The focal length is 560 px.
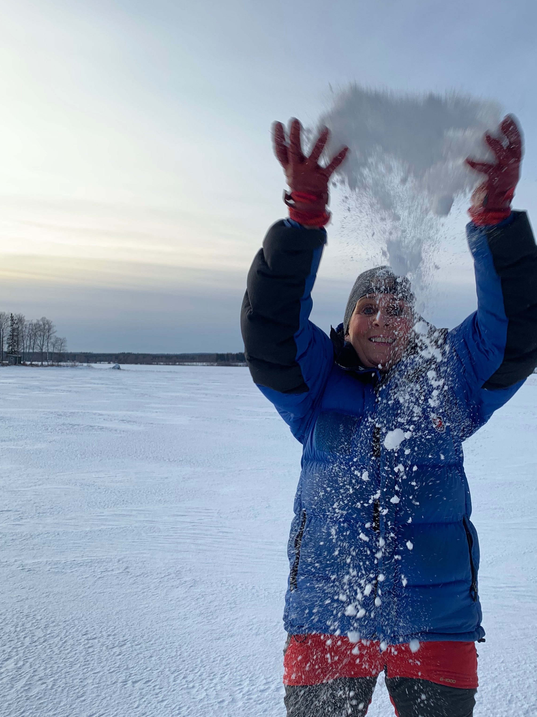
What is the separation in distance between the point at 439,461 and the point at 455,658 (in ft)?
1.73

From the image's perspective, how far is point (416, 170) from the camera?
198cm

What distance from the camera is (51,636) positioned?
9.67 feet

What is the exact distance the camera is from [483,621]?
323 centimetres

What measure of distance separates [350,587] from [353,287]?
1.00m

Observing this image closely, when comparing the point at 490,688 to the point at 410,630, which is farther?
the point at 490,688

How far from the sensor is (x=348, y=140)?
70.2 inches

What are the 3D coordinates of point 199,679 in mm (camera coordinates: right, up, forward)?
(-312, -1473, 2579)

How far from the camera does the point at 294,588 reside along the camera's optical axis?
5.19ft

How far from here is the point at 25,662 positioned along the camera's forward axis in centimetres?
271

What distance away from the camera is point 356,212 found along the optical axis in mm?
1995

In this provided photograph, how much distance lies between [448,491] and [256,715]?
1.46m

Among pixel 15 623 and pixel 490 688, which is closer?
pixel 490 688

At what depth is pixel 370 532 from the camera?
1.53 m

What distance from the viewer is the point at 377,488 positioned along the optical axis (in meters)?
1.55

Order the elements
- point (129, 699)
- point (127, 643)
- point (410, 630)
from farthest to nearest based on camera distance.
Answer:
point (127, 643)
point (129, 699)
point (410, 630)

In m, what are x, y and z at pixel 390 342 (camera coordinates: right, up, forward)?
(0.37, 0.05, 1.69)

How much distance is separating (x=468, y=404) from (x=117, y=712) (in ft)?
6.33

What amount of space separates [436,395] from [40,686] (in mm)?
2206

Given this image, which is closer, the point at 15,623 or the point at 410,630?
the point at 410,630

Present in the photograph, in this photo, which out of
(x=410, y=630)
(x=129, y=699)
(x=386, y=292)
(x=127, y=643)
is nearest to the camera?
(x=410, y=630)

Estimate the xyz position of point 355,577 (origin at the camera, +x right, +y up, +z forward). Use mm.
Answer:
(240, -603, 1522)

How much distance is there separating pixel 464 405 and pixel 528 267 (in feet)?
1.44
